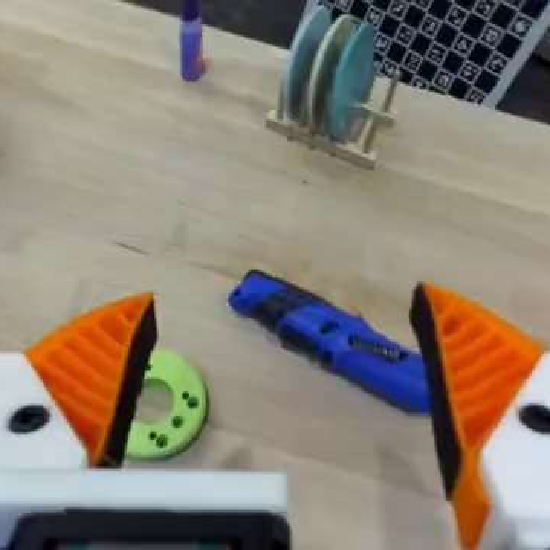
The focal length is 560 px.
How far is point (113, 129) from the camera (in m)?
0.601
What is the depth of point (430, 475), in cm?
46.0
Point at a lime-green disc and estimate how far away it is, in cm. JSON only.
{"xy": [159, 437], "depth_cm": 44.1}
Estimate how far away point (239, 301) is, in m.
0.488
